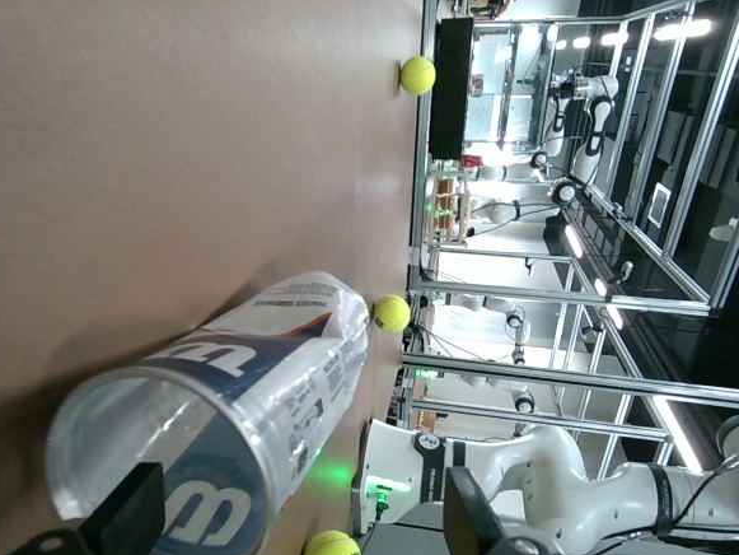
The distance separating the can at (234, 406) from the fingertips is 4 cm.
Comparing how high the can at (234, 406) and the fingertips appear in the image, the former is higher.
